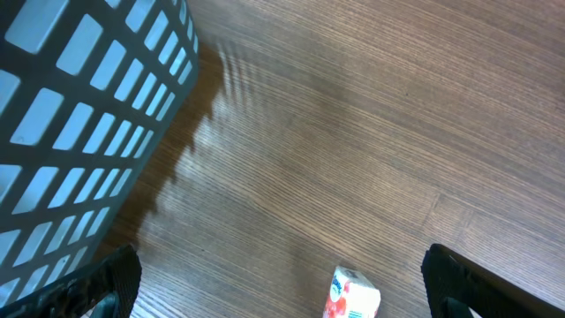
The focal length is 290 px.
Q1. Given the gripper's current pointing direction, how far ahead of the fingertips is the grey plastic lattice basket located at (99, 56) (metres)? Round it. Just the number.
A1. 0.08

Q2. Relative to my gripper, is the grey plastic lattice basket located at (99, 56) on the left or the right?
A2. left

